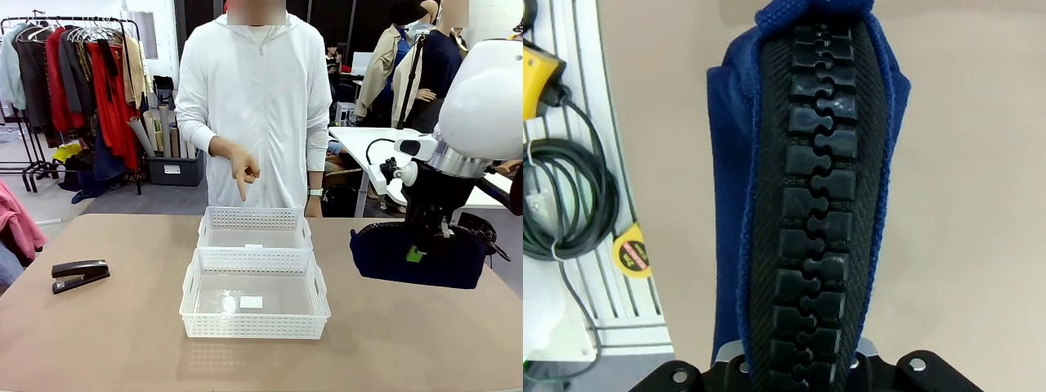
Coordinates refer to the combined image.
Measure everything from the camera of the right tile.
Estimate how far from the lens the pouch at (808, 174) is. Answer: 0.076 metres.
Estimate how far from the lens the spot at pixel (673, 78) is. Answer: 0.317 metres.
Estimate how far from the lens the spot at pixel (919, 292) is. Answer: 0.369 metres.
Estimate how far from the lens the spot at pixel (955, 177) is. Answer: 0.340 metres.
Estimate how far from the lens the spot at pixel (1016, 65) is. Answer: 0.312 metres.
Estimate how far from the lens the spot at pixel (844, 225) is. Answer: 0.076 metres.
